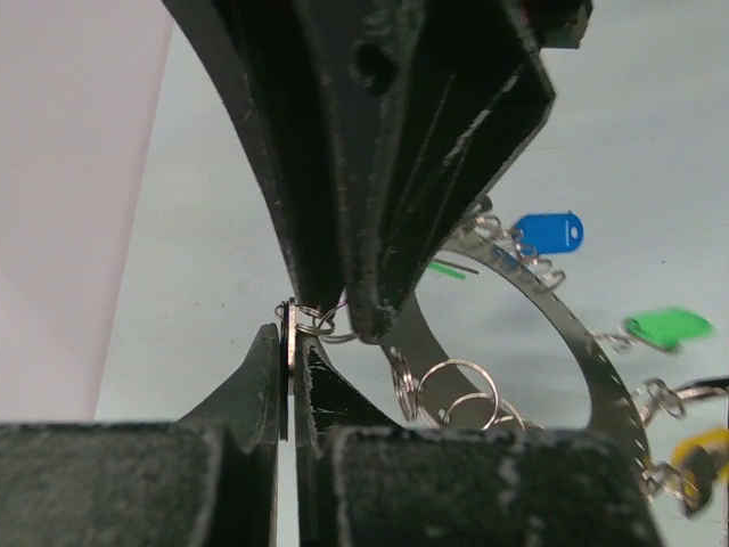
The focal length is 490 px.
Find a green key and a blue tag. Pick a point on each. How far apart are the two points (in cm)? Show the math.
Green key: at (666, 325), depth ~ 30.4 cm
Blue tag: at (553, 230), depth ~ 35.1 cm
Difference in the image plane ~ 7.9 cm
Depth difference = 35.1 - 30.4 = 4.7 cm
Total distance = sqrt(difference in the image plane**2 + depth difference**2) = sqrt(7.9**2 + 4.7**2) = 9.2 cm
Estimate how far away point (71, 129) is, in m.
0.696
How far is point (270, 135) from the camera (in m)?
0.119
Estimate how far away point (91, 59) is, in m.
0.714
